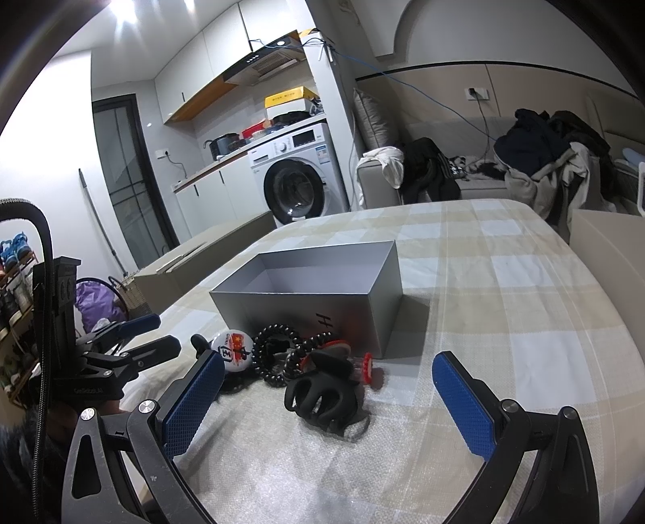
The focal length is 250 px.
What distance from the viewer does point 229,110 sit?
6.218ft

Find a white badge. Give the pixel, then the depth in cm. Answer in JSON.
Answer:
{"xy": [233, 350], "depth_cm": 20.9}

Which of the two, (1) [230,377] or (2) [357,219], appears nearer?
(1) [230,377]

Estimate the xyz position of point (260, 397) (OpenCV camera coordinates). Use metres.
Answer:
(-0.059, 0.098, 0.187)

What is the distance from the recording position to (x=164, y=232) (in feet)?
6.692

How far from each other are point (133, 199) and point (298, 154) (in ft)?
5.553

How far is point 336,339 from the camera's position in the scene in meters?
0.198

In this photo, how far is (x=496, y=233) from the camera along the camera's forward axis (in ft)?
1.071

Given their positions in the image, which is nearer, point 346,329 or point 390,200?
point 346,329

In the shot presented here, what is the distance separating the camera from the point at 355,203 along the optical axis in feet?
4.788

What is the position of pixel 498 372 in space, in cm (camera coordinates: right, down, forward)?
(12.3, 6.7, 14.1)

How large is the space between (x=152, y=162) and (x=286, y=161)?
5.183 ft

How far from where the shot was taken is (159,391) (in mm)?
211

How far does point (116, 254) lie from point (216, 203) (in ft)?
3.377

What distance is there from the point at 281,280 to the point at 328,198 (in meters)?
1.234

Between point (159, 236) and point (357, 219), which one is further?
point (159, 236)

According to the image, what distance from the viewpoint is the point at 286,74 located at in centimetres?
155.3

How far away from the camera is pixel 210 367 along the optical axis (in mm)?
91
